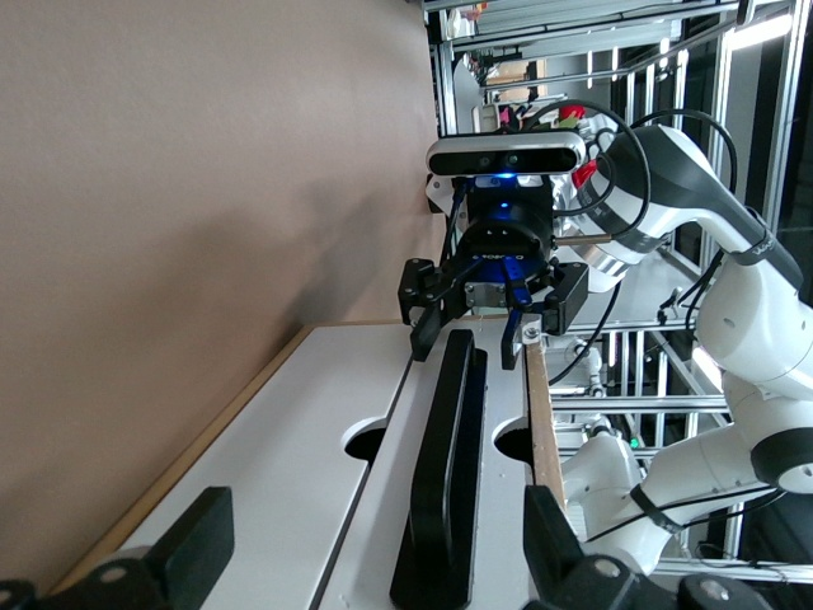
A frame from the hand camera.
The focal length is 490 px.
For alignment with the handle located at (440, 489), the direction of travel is right.
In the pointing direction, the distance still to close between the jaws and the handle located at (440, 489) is 3.1 cm.
